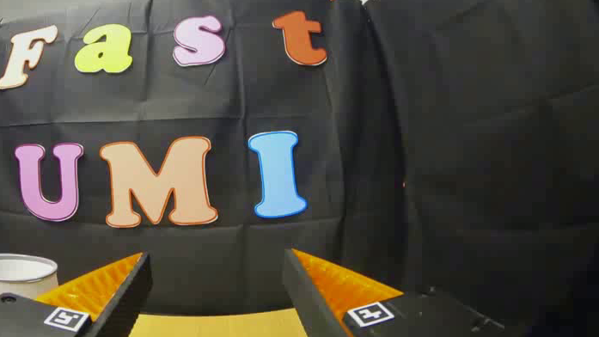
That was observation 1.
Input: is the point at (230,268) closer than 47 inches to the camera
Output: yes
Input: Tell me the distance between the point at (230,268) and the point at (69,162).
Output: 22 inches
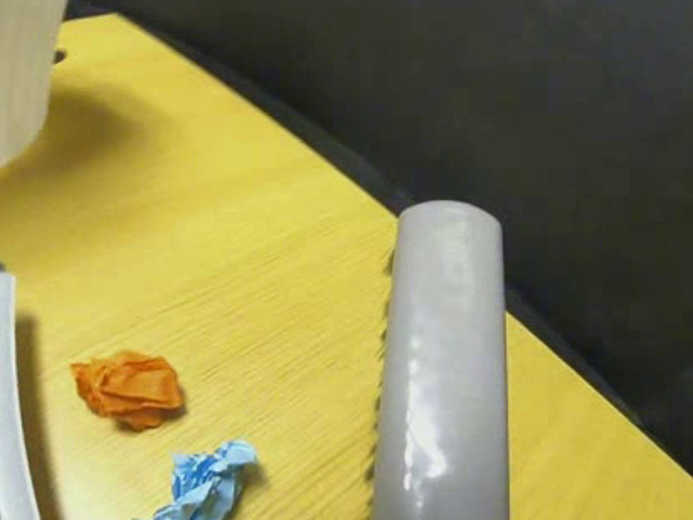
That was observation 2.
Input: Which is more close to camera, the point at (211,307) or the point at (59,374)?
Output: the point at (59,374)
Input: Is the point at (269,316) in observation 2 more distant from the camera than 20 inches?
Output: no
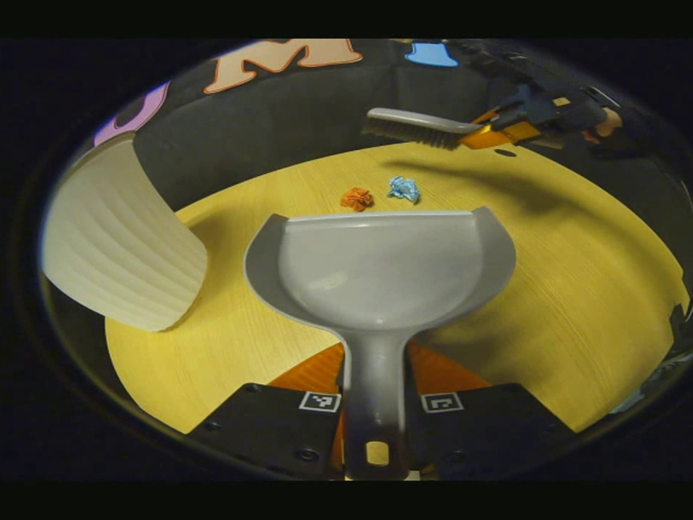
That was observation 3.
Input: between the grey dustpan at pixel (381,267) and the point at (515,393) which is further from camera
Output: the grey dustpan at pixel (381,267)
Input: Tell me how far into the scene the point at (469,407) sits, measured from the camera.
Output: 2 inches
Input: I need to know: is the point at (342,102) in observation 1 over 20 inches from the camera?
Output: yes
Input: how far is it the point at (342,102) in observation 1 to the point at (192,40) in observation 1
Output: 20 inches
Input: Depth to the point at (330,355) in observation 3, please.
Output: 5 inches
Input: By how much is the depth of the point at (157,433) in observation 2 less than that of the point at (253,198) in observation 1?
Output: 21 inches
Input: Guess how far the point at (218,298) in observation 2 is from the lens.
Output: 11 inches
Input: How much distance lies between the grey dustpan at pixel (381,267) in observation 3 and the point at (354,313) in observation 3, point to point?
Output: 2 inches
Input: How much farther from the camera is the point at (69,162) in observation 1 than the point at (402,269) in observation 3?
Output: 15 inches
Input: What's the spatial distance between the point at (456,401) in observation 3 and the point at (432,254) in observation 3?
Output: 6 inches
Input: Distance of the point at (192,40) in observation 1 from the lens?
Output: 28 inches
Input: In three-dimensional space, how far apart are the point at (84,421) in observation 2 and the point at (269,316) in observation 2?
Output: 4 inches
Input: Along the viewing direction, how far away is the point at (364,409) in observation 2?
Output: 10 inches
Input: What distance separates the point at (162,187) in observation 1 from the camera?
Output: 26 inches
